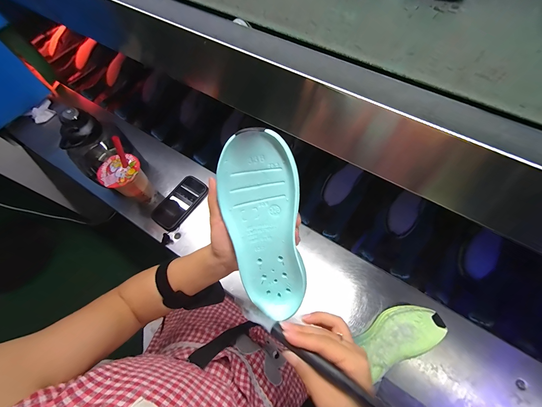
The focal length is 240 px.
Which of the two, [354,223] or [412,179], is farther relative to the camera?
[354,223]

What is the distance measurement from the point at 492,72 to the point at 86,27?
1121 millimetres

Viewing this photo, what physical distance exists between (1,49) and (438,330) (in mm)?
1501

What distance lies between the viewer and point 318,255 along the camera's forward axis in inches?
22.72

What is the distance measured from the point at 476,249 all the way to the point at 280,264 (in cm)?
57.8

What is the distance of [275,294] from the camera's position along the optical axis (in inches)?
12.22

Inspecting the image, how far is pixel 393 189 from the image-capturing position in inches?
25.56

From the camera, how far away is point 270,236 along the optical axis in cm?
28.5

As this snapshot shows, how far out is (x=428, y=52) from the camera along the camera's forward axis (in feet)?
0.853

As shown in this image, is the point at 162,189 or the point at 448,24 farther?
the point at 162,189

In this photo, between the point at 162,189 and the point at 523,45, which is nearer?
the point at 523,45

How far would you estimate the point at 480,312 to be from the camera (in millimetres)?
561

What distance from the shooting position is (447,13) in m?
0.295

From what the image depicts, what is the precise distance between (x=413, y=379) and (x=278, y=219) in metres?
0.478

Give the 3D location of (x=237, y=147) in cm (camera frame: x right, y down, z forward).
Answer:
(-3.4, -5.6, 24.2)

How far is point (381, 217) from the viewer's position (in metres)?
0.663

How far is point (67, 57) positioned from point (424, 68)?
1.399m

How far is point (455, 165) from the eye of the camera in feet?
1.682

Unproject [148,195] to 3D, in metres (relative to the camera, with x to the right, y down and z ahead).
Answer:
(-0.327, -0.022, 0.637)

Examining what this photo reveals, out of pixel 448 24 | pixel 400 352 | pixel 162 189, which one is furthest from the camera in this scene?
pixel 162 189

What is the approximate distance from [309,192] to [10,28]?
1.030 m

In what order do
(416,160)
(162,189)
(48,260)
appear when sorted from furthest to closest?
(48,260), (162,189), (416,160)

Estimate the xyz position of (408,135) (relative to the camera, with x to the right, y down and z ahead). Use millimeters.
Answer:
(302, -149, 524)
